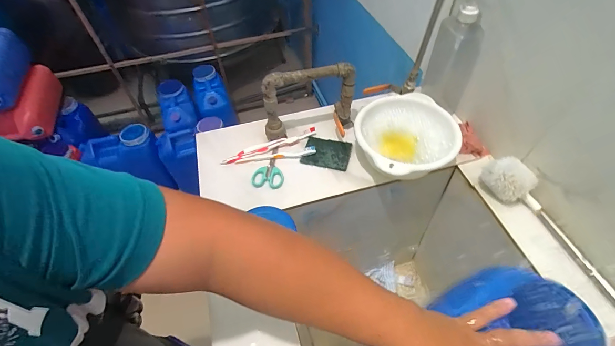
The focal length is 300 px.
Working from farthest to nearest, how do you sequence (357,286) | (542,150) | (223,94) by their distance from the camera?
(223,94), (542,150), (357,286)

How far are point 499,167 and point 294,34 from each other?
1.446 metres

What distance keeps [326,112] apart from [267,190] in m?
0.262

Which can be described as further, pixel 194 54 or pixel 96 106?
pixel 96 106

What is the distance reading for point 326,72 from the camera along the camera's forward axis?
60.3 cm

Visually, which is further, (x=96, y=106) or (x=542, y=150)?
(x=96, y=106)

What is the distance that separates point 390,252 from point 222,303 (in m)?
0.595

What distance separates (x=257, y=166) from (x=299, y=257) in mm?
393

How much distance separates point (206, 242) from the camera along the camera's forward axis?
266 millimetres

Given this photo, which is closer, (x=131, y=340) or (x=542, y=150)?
(x=131, y=340)

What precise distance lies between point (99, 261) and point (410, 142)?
1.806 ft

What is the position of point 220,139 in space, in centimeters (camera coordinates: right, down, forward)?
(-20.7, -8.1, 71.6)

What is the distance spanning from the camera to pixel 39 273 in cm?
20.2

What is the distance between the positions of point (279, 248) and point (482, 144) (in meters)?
0.574

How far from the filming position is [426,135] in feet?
2.085

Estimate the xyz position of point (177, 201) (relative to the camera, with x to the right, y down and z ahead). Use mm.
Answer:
(-119, 26, 276)

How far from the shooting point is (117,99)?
185.3 centimetres

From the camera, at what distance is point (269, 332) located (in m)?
0.454

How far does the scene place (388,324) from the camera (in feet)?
0.964

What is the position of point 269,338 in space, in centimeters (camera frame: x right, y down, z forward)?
(-5.6, 24.8, 45.1)

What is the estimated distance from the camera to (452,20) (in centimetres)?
62.4

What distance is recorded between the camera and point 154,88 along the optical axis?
5.850 ft

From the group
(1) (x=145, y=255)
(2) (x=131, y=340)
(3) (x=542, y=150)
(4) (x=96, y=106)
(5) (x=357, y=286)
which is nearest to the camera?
(1) (x=145, y=255)
